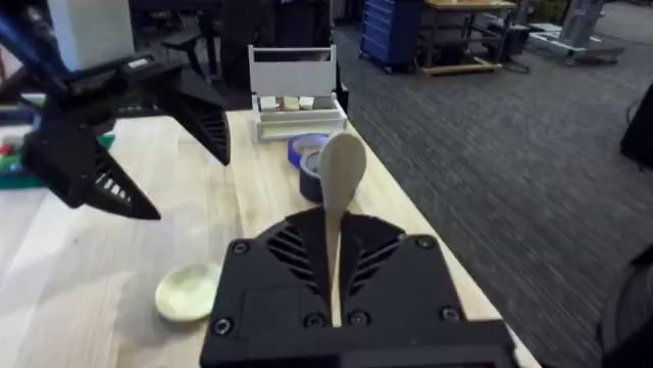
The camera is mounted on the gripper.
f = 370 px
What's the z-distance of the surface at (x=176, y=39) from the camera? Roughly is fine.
152 cm

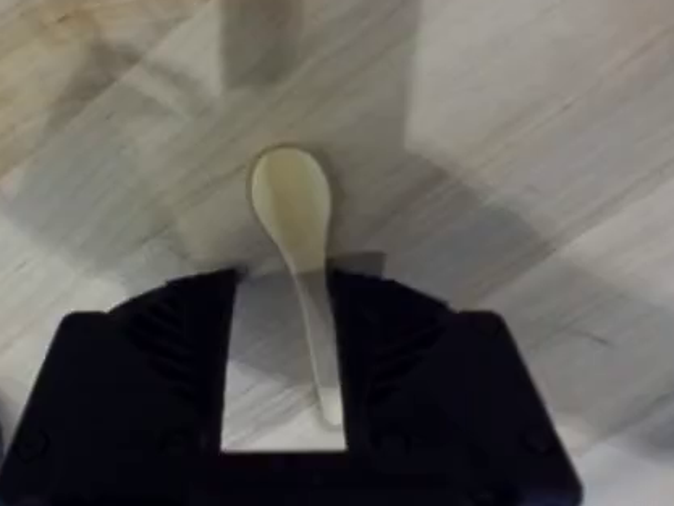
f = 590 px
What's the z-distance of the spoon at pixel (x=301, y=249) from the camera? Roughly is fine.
20 cm

